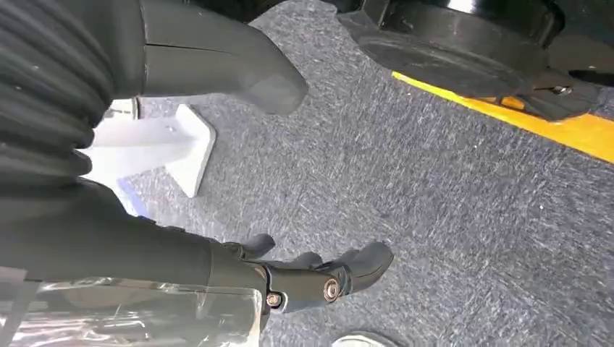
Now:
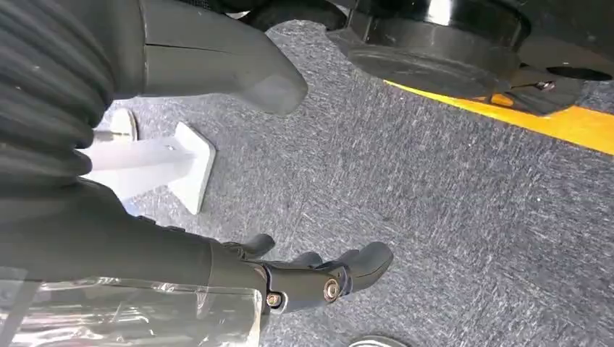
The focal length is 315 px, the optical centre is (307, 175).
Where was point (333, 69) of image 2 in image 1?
[341, 59]
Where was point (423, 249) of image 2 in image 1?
[419, 249]
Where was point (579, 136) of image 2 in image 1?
[590, 145]
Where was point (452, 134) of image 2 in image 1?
[459, 134]
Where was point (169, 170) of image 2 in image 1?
[168, 151]
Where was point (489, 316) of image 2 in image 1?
[480, 321]
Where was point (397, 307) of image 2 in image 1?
[389, 305]
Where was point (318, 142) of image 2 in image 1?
[321, 133]
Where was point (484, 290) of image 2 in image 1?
[477, 295]
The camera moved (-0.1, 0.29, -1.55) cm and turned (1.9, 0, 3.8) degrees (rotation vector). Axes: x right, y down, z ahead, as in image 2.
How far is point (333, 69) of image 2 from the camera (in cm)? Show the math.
Same point in image 1: (341, 59)
Lens distortion: small
Corrected for the turn = (341, 59) rotated by (-1.9, 0, -3.8) degrees = (333, 69)
Parallax in x = 333 − 333 = 0 px, too small to triangulate
Depth by eye ≈ 86.3 cm
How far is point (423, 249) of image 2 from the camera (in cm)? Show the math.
Same point in image 1: (419, 249)
Lens distortion: small
Corrected for the turn = (419, 249) rotated by (-1.9, 0, -3.8) degrees = (425, 252)
Parallax in y = 252 − 249 = 3 px, too small to triangulate
Depth by eye ≈ 75.1 cm
